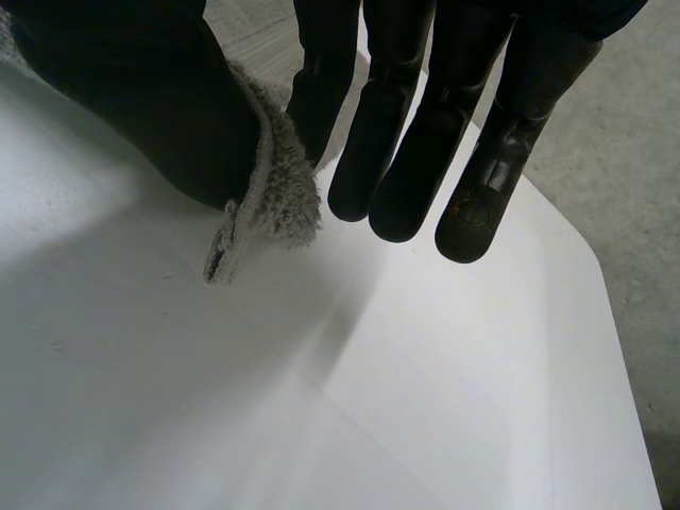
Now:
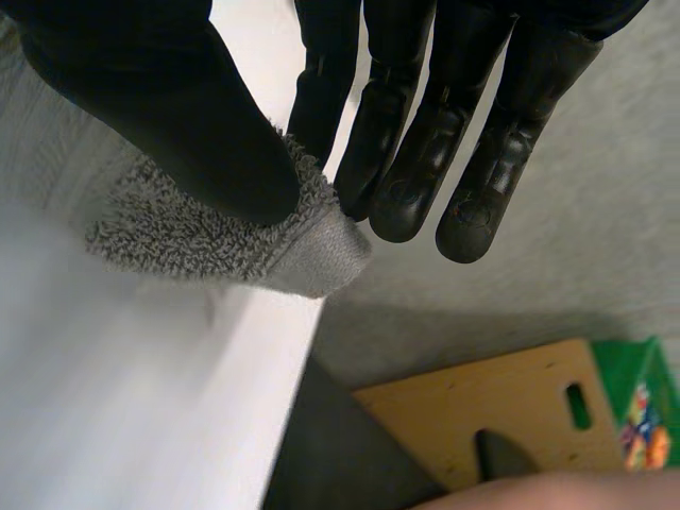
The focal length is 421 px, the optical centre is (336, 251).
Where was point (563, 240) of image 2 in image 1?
out of view
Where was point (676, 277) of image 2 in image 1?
out of view
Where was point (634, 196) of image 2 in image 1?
out of view
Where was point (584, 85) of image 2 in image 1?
out of view
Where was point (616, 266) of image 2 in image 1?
out of view
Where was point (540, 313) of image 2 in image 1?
out of view
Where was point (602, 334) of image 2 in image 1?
out of view
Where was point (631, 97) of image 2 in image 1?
out of view
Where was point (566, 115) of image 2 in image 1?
out of view
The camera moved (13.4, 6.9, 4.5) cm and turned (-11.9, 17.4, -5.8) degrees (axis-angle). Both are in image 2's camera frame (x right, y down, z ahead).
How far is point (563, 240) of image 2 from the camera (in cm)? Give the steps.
Match in image 1: out of view, so can't triangulate
Estimated depth ≈ 72.0 cm
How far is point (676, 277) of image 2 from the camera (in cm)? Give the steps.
Match in image 1: out of view, so can't triangulate
Estimated depth ≈ 72.6 cm
